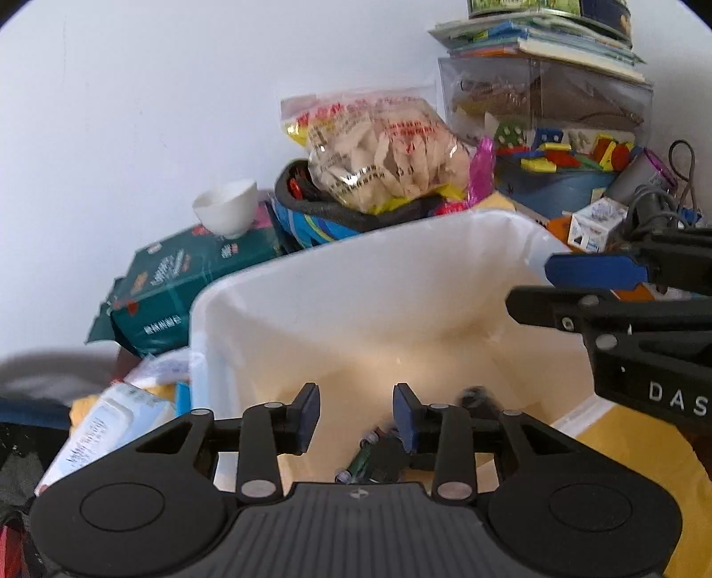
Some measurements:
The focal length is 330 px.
larger camera distance the surface at (454, 480) or the surface at (242, 267): surface at (242, 267)
larger camera distance the surface at (619, 236) or the surface at (613, 429): surface at (619, 236)
larger camera distance the surface at (349, 362) or the surface at (582, 192): surface at (582, 192)
spatial distance the surface at (242, 267) to the surface at (520, 271) (m): 0.308
the surface at (520, 271) depth estimate (m): 0.263
distance between the surface at (454, 480) and the surface at (613, 429) (m): 0.277
real distance the surface at (349, 362) to the surface at (582, 192) (m): 0.403
